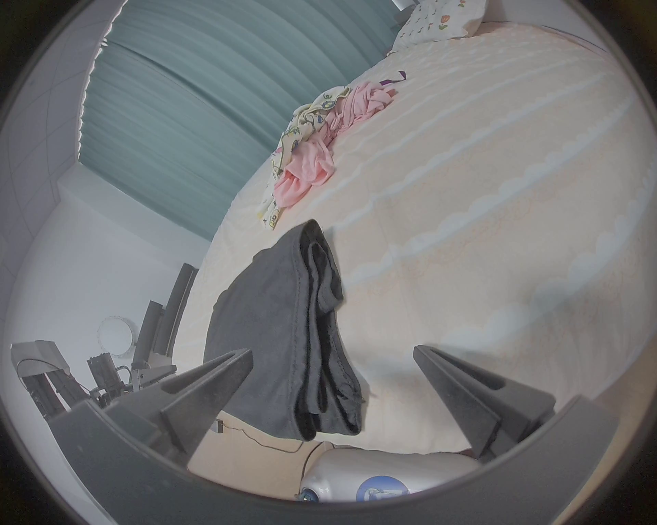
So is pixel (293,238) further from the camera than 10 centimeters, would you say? Yes.
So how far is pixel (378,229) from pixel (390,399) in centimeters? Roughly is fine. 14 centimeters.
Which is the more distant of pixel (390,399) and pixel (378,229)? Pixel (378,229).
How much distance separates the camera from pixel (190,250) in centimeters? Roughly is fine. 208 centimeters.
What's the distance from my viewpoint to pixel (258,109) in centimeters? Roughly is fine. 112 centimeters.
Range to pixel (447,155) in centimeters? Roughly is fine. 14 centimeters.
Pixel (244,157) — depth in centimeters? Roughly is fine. 145 centimeters.
